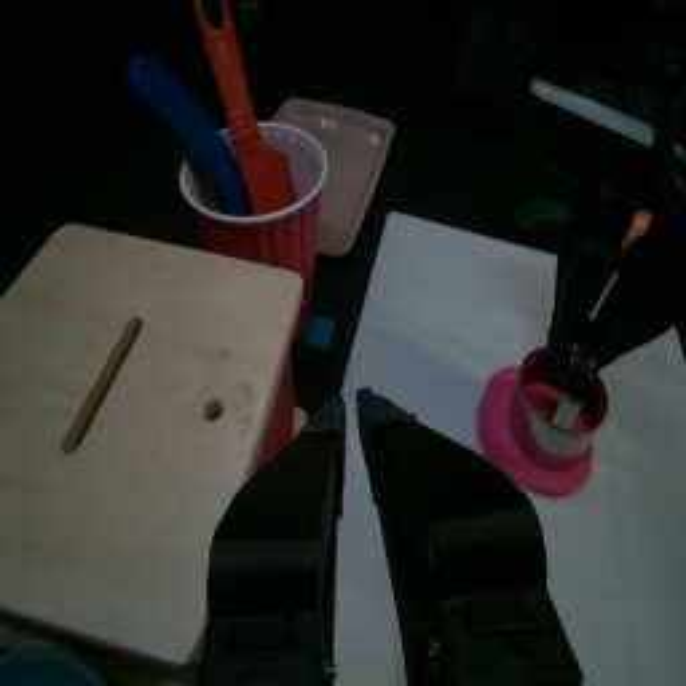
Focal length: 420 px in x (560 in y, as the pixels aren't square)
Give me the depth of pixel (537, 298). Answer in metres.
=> Roughly 0.362m.
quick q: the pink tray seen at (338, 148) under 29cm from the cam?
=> no
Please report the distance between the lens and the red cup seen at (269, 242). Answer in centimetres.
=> I'd estimate 25.0cm.
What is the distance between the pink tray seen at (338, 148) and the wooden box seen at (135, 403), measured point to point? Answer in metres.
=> ~0.364m
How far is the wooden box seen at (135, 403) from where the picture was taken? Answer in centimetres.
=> I'd say 17.5cm.
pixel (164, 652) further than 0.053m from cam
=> yes
